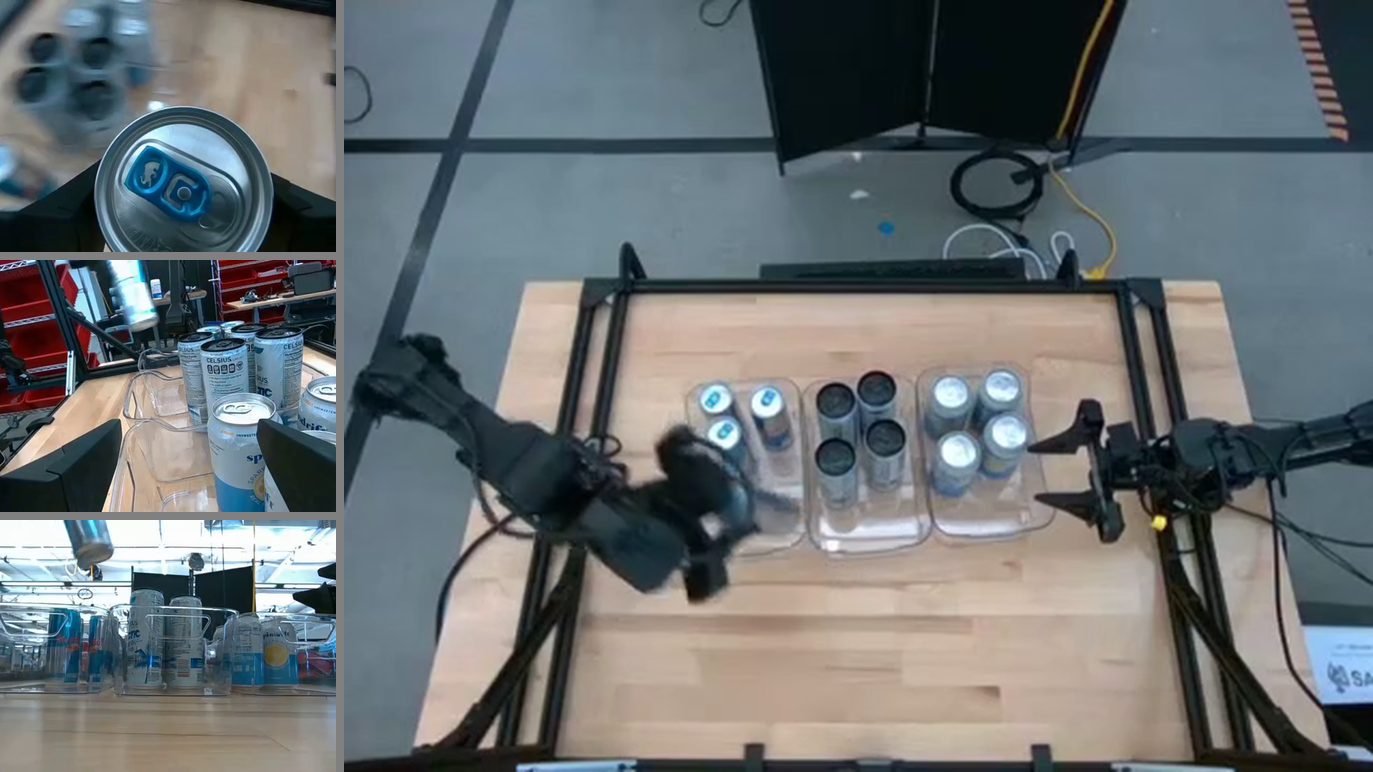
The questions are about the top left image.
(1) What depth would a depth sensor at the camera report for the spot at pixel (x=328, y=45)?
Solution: 54.6 cm.
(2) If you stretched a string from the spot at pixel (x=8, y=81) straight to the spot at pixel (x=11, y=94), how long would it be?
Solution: 3.6 cm.
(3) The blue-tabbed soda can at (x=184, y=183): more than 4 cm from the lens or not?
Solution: Yes.
